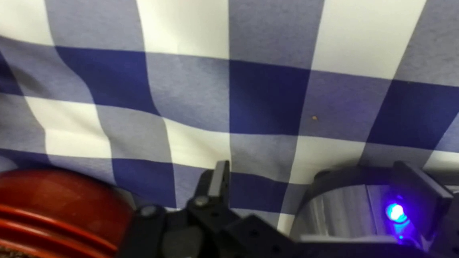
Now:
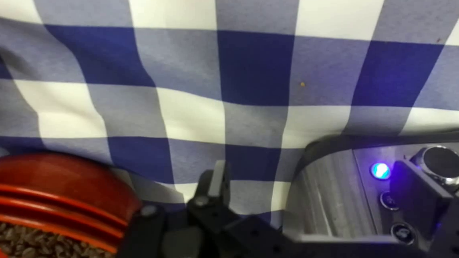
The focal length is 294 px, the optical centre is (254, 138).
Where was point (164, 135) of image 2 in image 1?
[169, 160]
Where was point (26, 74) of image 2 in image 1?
[36, 92]
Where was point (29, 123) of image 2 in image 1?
[36, 139]
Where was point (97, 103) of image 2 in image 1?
[104, 124]
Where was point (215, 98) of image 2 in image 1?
[223, 126]
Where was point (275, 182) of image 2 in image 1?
[280, 214]
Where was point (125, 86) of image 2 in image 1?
[133, 109]
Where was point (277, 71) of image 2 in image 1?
[290, 104]
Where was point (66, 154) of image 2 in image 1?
[70, 172]
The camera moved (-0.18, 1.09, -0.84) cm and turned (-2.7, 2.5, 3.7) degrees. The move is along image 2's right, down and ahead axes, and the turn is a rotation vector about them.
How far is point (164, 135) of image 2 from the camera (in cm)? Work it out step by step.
Match in image 1: (169, 160)
Lens distortion: small
Without the rotation = (169, 160) rotated by (2.7, -2.5, -3.7) degrees = (156, 152)
Parallax in y = 152 - 135 = 17 px
Pixels from centre = 152 - 138 = 14 px
Depth = (focal length × move down - pixels from centre × move ahead) / parallax = (294 × 1.09 - 14 × (-0.84)) / 17 = (320.46 - (-11.76)) / 17 = 332.22 / 17 = 19.5 cm
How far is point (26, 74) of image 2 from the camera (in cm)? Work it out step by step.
Match in image 1: (36, 92)
Lens distortion: small
Without the rotation = (36, 92) rotated by (2.7, -2.5, -3.7) degrees = (11, 91)
Parallax in y = 91 - 74 = 17 px
Pixels from centre = 91 - 138 = -47 px
Depth = (focal length × move down - pixels from centre × move ahead) / parallax = (294 × 1.09 - (-47) × (-0.84)) / 17 = (320.46 - 39.48) / 17 = 280.98 / 17 = 16.5 cm
